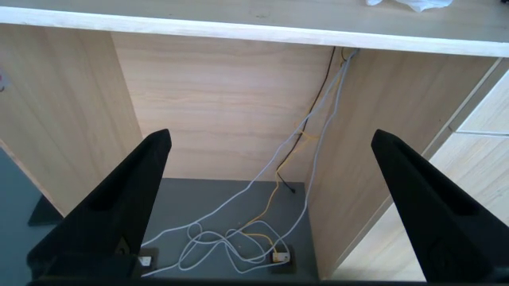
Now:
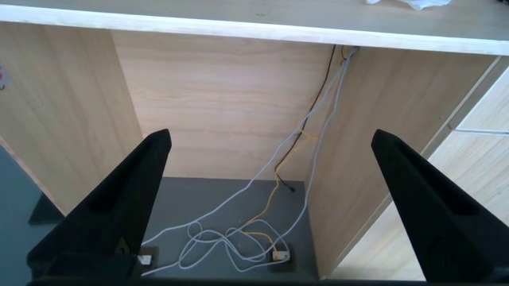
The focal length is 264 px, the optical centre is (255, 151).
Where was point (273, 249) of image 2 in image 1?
[274, 251]
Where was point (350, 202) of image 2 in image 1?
[350, 203]
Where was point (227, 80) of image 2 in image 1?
[227, 81]
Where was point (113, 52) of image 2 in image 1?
[113, 54]
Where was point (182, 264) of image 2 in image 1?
[182, 265]
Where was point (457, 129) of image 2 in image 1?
[458, 131]
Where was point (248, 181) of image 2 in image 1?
[248, 182]
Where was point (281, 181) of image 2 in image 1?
[282, 182]
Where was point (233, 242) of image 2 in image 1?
[233, 244]
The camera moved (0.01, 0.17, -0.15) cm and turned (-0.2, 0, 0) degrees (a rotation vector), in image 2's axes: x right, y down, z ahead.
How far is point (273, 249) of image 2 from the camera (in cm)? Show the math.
Match in image 1: (274, 251)
Lens distortion: small
Corrected for the turn = (274, 251) rotated by (0.2, 0, 0) degrees = (274, 250)
Disparity in x = 274 − 273 = 1 px, too small to triangulate
Estimated depth ≈ 115.9 cm
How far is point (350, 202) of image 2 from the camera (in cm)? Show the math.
Match in image 1: (350, 203)
Lens distortion: small
Corrected for the turn = (350, 203) rotated by (0.2, 0, 0) degrees = (350, 202)
Disparity in x = 350 − 350 = 0 px, too small to triangulate
Estimated depth ≈ 85.1 cm
